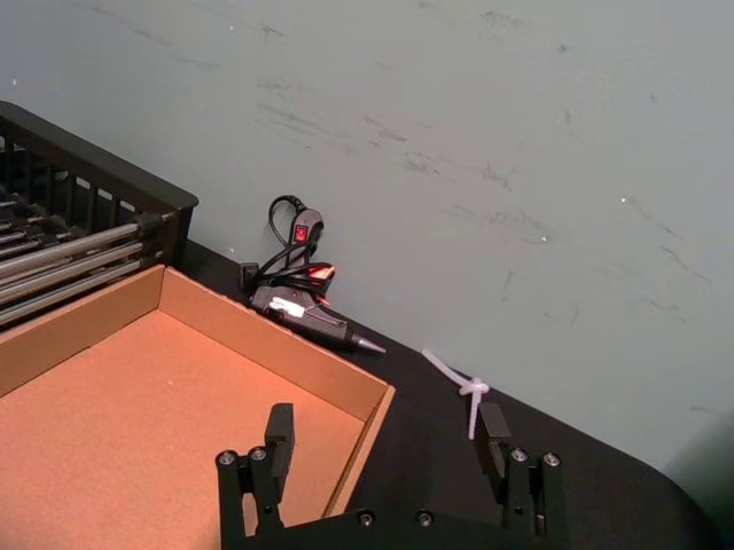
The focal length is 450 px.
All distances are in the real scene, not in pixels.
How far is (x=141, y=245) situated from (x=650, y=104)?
369mm

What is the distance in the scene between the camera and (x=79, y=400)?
0.266 m

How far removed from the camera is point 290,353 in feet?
1.095

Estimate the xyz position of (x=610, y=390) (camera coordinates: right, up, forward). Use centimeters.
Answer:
(21.0, -9.5, 39.0)

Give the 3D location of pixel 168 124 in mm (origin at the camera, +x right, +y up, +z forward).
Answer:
(-197, 154, 437)

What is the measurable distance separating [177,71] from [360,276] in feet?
0.836

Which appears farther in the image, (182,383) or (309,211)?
(309,211)

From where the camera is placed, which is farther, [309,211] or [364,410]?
[309,211]

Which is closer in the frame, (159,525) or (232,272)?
(159,525)

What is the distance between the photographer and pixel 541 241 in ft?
1.192

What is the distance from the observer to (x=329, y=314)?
1.284 feet

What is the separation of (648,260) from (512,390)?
0.533ft

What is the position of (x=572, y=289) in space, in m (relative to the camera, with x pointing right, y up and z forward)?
(0.166, -0.006, 0.369)

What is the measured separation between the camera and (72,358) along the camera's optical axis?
0.290 metres

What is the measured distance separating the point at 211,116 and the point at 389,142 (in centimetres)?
17.4

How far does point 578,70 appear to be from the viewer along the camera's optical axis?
0.313 meters

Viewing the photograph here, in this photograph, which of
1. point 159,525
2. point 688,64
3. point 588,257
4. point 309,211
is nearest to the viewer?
point 159,525

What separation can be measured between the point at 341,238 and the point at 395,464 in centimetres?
20.3

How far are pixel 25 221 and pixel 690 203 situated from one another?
520 millimetres

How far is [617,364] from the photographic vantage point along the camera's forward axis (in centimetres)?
38.0

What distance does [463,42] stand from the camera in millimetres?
330

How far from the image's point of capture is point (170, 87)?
0.422 m

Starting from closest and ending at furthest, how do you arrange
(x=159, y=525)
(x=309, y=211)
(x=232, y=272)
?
(x=159, y=525)
(x=309, y=211)
(x=232, y=272)
